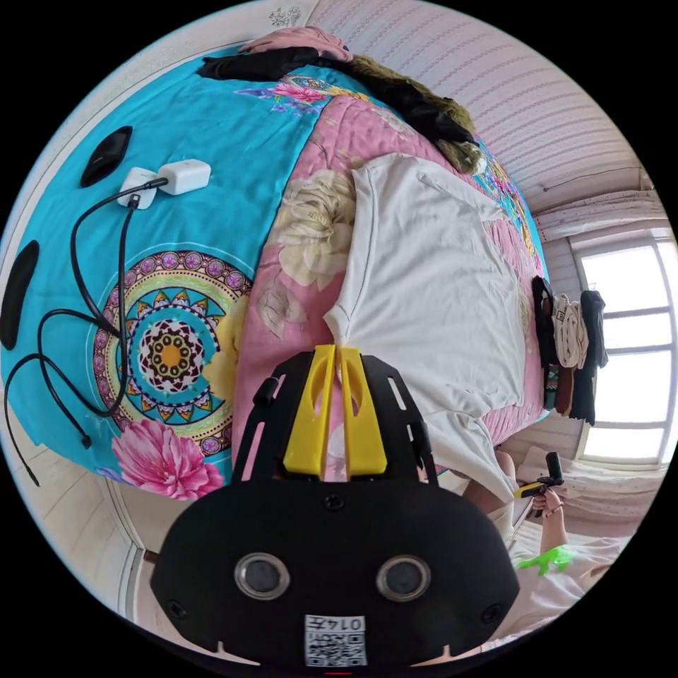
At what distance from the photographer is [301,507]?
0.044 meters

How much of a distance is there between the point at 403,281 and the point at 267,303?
6.63 inches

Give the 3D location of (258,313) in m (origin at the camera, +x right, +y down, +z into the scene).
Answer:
(-0.071, -0.028, 0.163)

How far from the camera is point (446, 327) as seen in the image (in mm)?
271

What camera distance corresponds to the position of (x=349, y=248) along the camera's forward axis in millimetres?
211

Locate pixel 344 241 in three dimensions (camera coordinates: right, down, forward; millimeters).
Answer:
(5, -122, 213)

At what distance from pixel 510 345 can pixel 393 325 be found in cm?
45.3

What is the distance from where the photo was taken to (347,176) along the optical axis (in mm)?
227

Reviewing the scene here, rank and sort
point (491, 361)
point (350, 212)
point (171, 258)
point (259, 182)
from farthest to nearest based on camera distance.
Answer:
1. point (491, 361)
2. point (350, 212)
3. point (259, 182)
4. point (171, 258)

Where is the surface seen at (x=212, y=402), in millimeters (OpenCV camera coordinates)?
(-113, 50, 150)

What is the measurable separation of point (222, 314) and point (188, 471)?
0.520 ft

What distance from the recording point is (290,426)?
0.238ft

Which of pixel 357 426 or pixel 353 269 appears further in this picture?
pixel 353 269

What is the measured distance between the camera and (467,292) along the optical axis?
12.26 inches

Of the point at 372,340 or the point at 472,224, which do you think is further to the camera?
the point at 472,224

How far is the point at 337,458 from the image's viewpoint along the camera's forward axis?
0.195 meters

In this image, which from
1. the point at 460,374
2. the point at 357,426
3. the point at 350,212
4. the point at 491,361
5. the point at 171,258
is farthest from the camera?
the point at 491,361

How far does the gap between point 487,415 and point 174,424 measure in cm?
54.4

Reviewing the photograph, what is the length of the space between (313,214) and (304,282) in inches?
3.74

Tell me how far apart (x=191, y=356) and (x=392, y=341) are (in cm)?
20.4

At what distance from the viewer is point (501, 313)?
0.393 meters

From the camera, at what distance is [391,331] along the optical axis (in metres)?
0.221

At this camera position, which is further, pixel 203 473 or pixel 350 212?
pixel 350 212
